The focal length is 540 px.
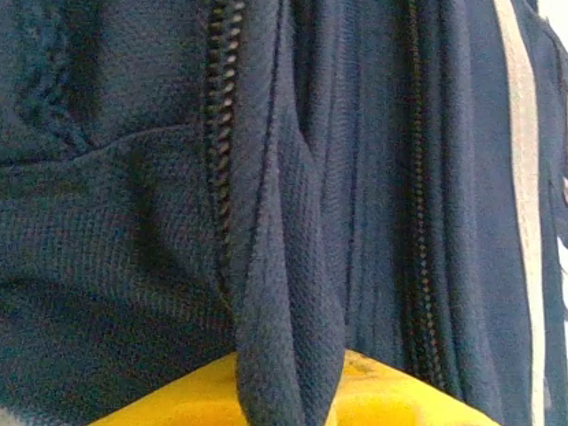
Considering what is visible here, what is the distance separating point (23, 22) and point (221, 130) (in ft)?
0.162

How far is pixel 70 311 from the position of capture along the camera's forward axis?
0.344 feet

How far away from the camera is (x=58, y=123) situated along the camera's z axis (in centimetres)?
9.4

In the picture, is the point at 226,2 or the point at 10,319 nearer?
the point at 226,2

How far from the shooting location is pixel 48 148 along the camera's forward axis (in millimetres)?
95

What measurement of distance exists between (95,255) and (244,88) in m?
0.046

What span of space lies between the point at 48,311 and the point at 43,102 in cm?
4.0

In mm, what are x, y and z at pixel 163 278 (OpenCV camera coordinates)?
(-21, 11, 96)

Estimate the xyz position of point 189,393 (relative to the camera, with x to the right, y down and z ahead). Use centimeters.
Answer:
(-1.3, 2.5, 7.6)

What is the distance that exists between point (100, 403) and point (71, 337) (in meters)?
0.014

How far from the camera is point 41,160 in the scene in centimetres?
9.6

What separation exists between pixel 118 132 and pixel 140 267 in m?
0.024

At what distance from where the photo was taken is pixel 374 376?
78 millimetres

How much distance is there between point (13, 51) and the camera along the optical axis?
0.306ft

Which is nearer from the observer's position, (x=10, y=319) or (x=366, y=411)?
(x=366, y=411)

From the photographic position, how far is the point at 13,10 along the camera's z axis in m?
0.093

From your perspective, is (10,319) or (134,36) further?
(10,319)

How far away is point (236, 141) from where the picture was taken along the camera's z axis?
71mm

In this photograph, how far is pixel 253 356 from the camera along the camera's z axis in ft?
0.215

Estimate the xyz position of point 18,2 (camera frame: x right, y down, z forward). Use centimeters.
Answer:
(-4.7, -3.7, 9.3)
